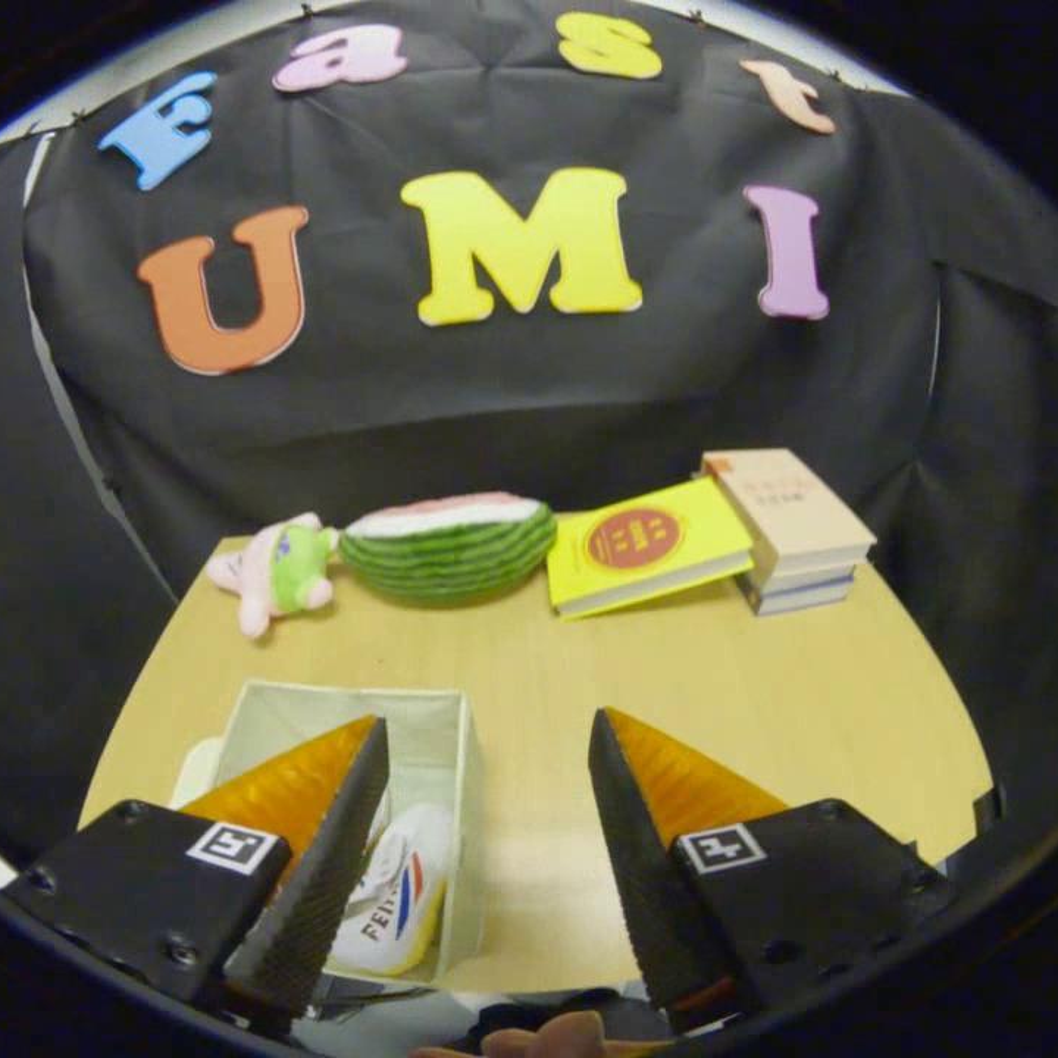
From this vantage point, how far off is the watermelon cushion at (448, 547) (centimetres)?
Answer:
57.1 cm.
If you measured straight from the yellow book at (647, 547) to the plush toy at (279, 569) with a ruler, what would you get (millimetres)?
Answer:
463 mm.
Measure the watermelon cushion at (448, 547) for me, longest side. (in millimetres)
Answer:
273 mm.
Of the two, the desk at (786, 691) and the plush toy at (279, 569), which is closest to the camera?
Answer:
The desk.
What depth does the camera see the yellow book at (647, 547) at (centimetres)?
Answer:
58.6 cm.
